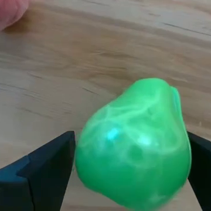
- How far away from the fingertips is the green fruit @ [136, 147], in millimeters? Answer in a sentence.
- The gap from the gripper tips to the green fruit @ [136, 147] is around 39 mm.
